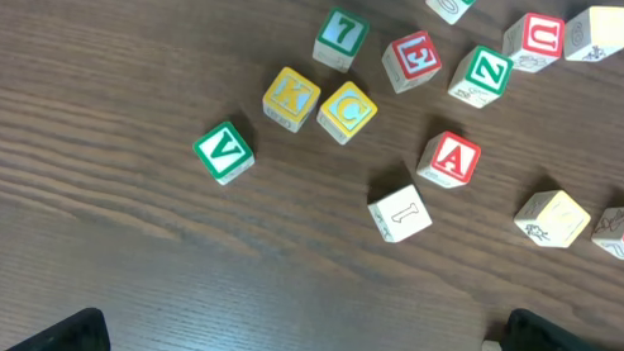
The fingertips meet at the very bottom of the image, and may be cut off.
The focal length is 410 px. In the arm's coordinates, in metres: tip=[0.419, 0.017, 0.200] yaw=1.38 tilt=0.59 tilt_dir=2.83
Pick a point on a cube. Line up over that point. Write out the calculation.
Cube: pixel (448, 160)
Spot straight below the gripper: (276, 272)
Gap right in the picture ≈ 0.117 m
Gap up in the picture ≈ 0.079 m
Picture right, in the arm's axes = (cos(yaw), sin(yaw)) = (cos(1.38), sin(1.38)) = (0.190, 0.982)
Picture up, in the arm's axes = (-sin(yaw), cos(yaw)) = (-0.982, 0.190)
Move = gap right · picture right + gap up · picture up = 0.117 · (0.190, 0.982) + 0.079 · (-0.982, 0.190) = (-0.055, 0.130) m
Target = tip + move = (0.419, 0.017) + (-0.055, 0.130) = (0.364, 0.147) m
Length of the move = √((-0.055)² + 0.130²) = 0.141 m
Lined up before the move (within 0.02 m)? 0.141 ≥ 0.02, so no
